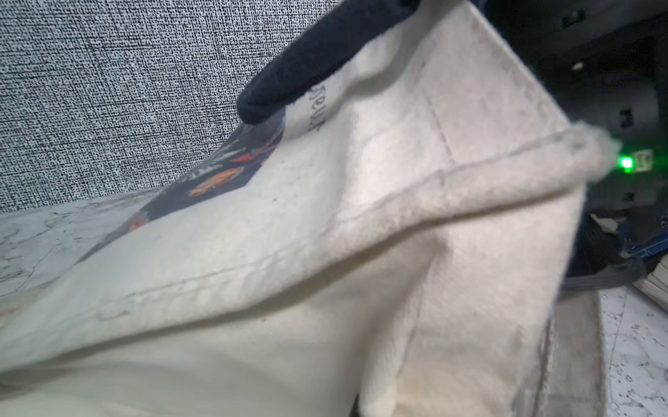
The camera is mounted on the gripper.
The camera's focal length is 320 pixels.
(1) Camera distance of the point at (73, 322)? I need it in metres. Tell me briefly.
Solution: The point at (73, 322) lies at roughly 0.113 metres from the camera.
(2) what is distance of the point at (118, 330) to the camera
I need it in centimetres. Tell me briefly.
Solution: Relative to the camera, the point at (118, 330) sits at a depth of 10.3 centimetres.
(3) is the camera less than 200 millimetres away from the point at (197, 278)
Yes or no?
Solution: yes
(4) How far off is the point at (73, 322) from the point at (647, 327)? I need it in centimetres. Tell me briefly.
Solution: Between the point at (647, 327) and the point at (73, 322), the distance is 37.4 centimetres.
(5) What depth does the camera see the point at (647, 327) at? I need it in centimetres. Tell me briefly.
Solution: From the lens, the point at (647, 327) is about 23.0 centimetres away.
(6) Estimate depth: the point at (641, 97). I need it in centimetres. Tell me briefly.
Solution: The z-distance from the camera to the point at (641, 97) is 8.2 centimetres.
